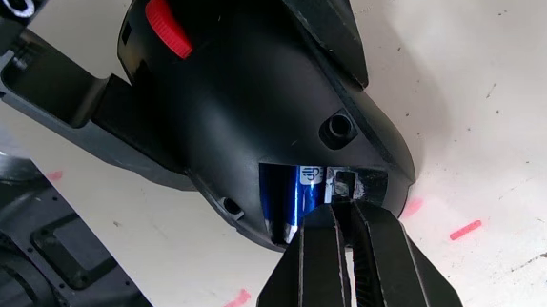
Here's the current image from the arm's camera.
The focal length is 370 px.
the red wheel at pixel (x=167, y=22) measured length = 1.9cm.
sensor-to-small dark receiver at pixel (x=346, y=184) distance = 11.4cm.
